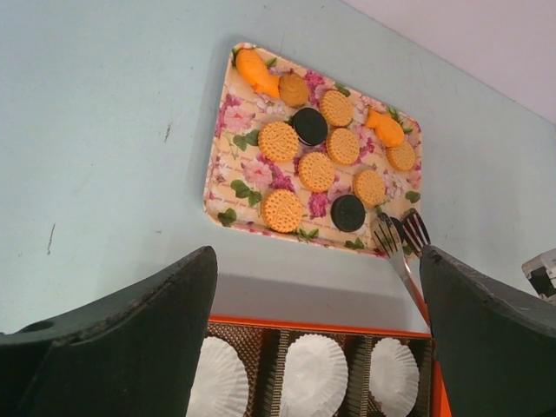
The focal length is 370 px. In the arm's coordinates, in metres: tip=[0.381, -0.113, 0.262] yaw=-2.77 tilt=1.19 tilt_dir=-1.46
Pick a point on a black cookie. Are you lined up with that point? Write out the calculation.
Black cookie: at (348, 212)
Going straight down, the gripper lands at: (180, 279)
Gap right in the image ≈ 0.188 m
Gap up in the image ≈ 0.085 m
Image right, in the arm's axes = (cos(yaw), sin(yaw)) = (cos(-2.77), sin(-2.77)) = (-0.932, -0.363)
Image up, in the arm's axes = (-sin(yaw), cos(yaw)) = (0.363, -0.932)
Move = gap right * image right + gap up * image up = 0.188 * (-0.932, -0.363) + 0.085 * (0.363, -0.932) = (-0.144, -0.147) m
Target = tip + move = (0.381, -0.113) + (-0.144, -0.147) = (0.237, -0.260) m
Length of the move = sqrt((-0.144)^2 + (-0.147)^2) = 0.206 m
Lined up (within 0.02 m)? 0.206 >= 0.02, so no
